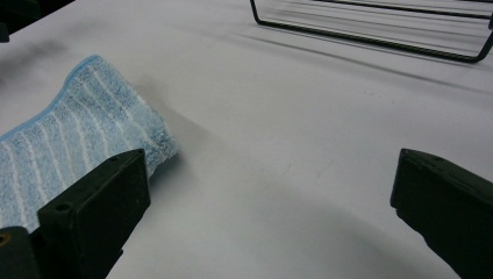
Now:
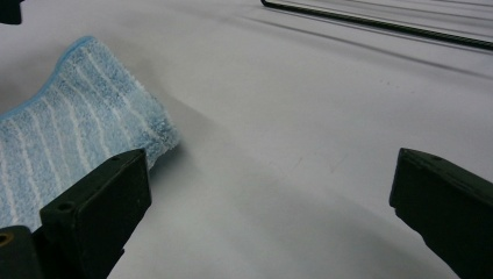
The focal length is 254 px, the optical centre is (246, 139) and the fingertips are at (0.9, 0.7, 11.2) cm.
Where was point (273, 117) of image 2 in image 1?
[265, 127]
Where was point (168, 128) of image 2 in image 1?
[166, 138]
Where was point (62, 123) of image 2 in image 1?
[69, 136]
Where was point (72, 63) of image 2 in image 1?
[79, 80]
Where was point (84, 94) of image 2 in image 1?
[90, 109]
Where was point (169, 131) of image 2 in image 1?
[167, 141]
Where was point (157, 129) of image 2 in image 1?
[156, 139]
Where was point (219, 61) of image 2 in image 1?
[215, 76]
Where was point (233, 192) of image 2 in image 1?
[227, 197]
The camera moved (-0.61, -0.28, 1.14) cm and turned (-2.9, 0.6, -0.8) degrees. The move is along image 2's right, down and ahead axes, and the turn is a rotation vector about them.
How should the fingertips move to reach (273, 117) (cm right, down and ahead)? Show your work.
Same point in image 1: (265, 127)
Lens distortion: small
With the camera's turn undone = (265, 127) rotated by (2.9, -0.6, 0.8) degrees = (263, 114)
Parallax in x = 263 - 273 = -10 px
Pixels from centre = 263 - 246 = 17 px
Depth = (focal length · move right - pixels from centre · move ahead) / parallax = (254 · (-0.61) - 17 · 1.14) / (-10) = (-154.94 - 19.38) / (-10) = -174.32 / (-10) = 17.4 cm
Right of the camera = (x - centre x) · depth / focal length = (273 - 246) · 17.4 / 254 = 1.8 cm
Down from the camera = (y - centre y) · depth / focal length = (117 - 139) · 17.4 / 254 = -1.5 cm
Offset = (right, down, depth) - fingertips = (1.8, -1.5, 17.4) - (0.9, 0.7, 11.2) = (0.9, -2.2, 6.2) cm
Would closing now pinch that exact spot? no
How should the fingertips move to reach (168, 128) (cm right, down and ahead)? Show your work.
Same point in image 1: (166, 138)
Lens distortion: small
With the camera's turn undone = (166, 138) rotated by (2.9, -0.6, 0.8) degrees = (163, 124)
Parallax in x = 163 - 168 = -5 px, too small to triangulate
Depth by eye ≈ 14.6 cm
Right of the camera = (x - centre x) · depth / focal length = (168 - 246) · 14.6 / 254 = -4.5 cm
Down from the camera = (y - centre y) · depth / focal length = (128 - 139) · 14.6 / 254 = -0.6 cm
Offset = (right, down, depth) - fingertips = (-4.5, -0.6, 14.6) - (0.9, 0.7, 11.2) = (-5.4, -1.3, 3.4) cm
Would closing now pinch that exact spot? no
